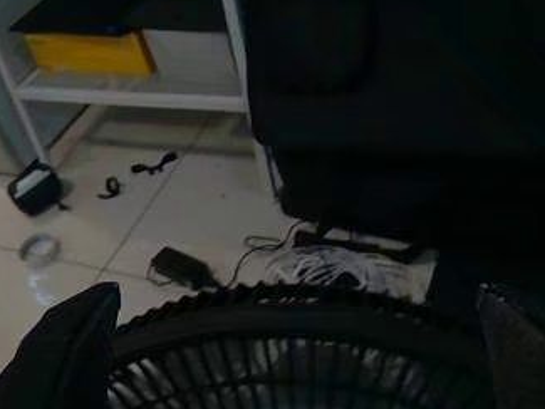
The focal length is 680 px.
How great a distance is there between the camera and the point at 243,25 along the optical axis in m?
1.039

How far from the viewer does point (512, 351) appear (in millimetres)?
97

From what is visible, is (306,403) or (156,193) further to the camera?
(156,193)

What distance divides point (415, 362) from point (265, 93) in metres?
0.788

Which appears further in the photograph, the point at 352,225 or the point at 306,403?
the point at 352,225

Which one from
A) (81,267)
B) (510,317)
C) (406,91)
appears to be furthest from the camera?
(81,267)

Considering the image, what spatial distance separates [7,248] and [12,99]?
29.3cm

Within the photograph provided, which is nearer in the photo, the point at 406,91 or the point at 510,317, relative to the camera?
the point at 510,317

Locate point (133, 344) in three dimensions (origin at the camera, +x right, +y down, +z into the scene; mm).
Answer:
(-62, 62, 299)

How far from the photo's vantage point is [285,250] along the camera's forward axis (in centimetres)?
113.2

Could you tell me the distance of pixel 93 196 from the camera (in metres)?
1.349

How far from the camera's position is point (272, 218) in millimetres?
1201

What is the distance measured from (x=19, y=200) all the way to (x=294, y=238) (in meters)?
0.558

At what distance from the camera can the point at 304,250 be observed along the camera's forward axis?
1.119m

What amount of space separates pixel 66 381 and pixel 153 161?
4.374 ft

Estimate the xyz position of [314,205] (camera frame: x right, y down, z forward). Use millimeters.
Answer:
(66, 1, 1114)

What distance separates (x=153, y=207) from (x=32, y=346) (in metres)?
1.221

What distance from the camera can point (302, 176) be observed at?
3.555ft

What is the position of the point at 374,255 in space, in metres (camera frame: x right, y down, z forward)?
(0.158, 0.080, 1.082)

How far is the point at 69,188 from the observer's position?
138.3 cm

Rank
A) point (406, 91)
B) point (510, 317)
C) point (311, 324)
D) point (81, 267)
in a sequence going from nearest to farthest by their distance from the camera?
point (510, 317)
point (311, 324)
point (406, 91)
point (81, 267)

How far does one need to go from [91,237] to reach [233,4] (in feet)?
1.717

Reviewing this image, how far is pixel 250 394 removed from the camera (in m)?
0.297
